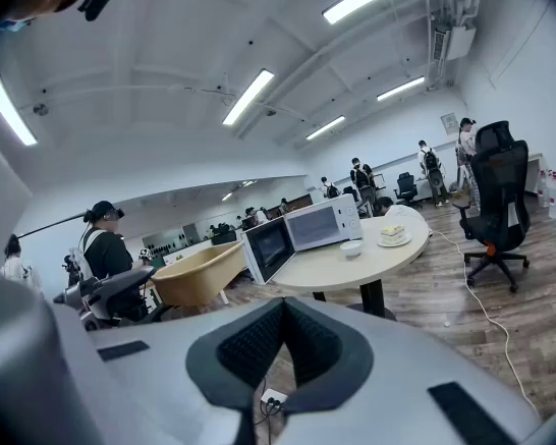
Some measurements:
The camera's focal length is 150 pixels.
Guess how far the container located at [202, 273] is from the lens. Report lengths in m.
0.18 meters

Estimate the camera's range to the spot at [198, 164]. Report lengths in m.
2.99 meters

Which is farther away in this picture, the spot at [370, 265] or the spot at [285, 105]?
the spot at [285, 105]

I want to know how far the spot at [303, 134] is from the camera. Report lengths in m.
4.48 meters

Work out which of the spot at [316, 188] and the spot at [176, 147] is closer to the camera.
the spot at [176, 147]

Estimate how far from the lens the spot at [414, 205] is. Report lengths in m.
3.29 meters

